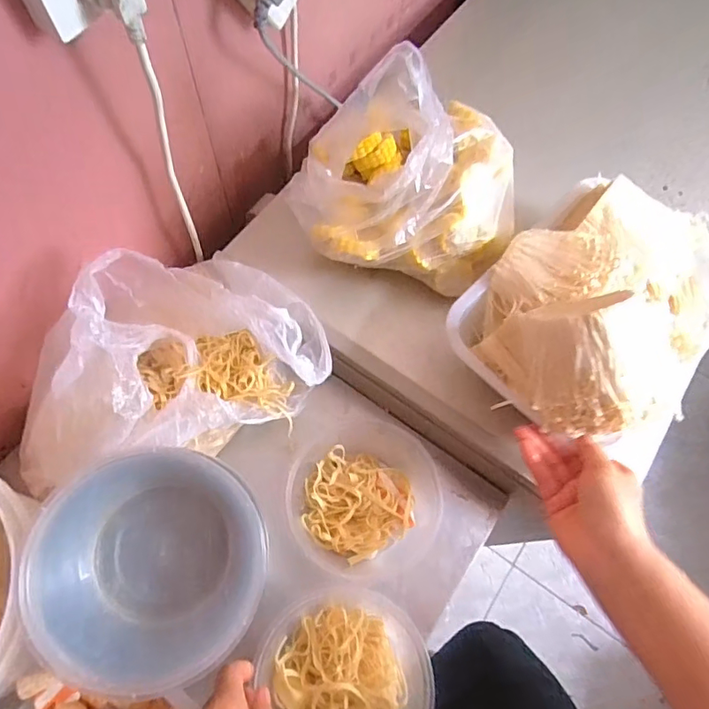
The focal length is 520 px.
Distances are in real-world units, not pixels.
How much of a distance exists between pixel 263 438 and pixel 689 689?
0.448m

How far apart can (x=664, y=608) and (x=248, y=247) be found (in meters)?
0.517

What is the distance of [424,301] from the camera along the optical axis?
1.931 ft

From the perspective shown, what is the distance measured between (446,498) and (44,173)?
530mm

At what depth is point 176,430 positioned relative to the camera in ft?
1.556

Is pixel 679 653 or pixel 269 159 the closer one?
pixel 679 653

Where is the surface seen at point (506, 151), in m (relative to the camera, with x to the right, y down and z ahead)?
(0.165, -0.219, 0.562)

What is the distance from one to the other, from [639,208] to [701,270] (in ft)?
0.330

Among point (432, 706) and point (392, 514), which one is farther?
point (392, 514)

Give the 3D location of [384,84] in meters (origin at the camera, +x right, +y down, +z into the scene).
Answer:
(0.028, -0.251, 0.483)

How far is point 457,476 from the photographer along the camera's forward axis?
622 millimetres

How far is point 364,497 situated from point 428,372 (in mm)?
149

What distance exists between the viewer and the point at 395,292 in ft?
1.982

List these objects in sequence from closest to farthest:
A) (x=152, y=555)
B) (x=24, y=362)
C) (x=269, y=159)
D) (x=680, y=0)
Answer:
(x=152, y=555) < (x=24, y=362) < (x=269, y=159) < (x=680, y=0)

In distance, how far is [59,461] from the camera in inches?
18.29

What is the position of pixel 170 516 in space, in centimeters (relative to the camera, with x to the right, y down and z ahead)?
(-16.0, 14.1, 45.1)

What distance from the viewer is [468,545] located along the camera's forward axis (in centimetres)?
58.7

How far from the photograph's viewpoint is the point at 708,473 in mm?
1461

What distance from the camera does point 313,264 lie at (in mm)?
617

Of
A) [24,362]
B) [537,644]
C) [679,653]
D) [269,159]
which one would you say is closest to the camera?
[679,653]

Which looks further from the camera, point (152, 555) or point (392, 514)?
point (392, 514)

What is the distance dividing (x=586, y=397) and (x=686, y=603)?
162mm

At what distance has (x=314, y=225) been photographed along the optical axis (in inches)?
22.85
